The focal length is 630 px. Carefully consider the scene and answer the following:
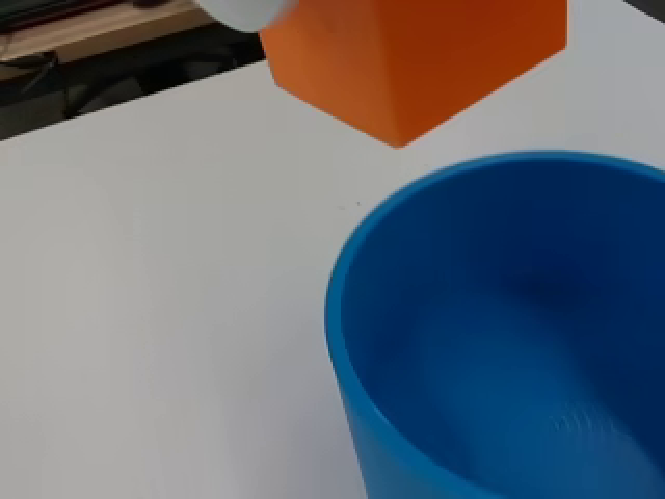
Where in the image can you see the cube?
(416,53)

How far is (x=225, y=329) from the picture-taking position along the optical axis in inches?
14.71

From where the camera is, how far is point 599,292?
0.304 metres

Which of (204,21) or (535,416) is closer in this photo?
(535,416)

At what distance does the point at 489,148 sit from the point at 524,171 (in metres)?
0.179

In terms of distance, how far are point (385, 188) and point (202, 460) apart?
221mm

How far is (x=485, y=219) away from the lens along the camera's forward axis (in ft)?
0.985

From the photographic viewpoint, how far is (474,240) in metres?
0.307

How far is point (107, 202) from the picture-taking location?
0.478m

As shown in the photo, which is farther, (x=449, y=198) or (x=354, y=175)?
(x=354, y=175)

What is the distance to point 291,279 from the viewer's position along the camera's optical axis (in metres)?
0.394

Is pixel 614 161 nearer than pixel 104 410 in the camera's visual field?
Yes

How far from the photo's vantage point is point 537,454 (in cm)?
28.6

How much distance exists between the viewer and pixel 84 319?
39.6cm

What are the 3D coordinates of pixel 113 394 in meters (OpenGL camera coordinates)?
(-0.123, -0.080, -0.352)

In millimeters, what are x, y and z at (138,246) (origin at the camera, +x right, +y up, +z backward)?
(-136, 2, -438)

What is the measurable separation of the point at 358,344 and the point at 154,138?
0.342 m

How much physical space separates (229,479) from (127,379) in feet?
0.300
